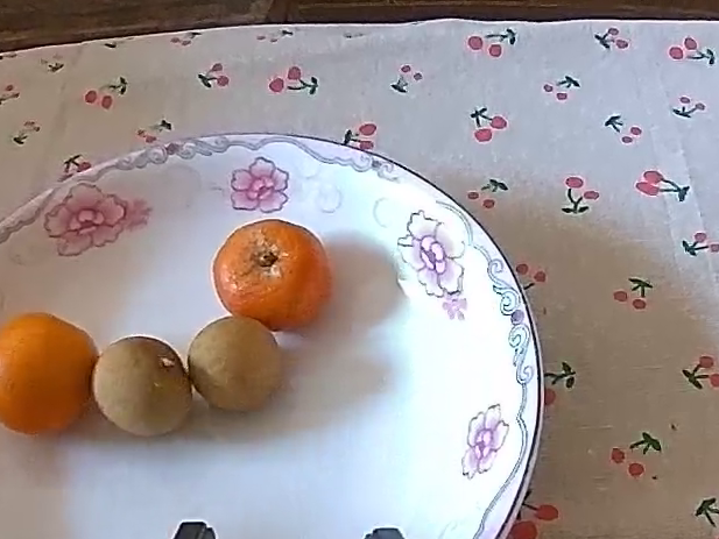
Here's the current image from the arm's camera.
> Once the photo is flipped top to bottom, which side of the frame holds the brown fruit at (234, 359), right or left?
Left.
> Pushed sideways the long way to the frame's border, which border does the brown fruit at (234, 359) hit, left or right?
Right.
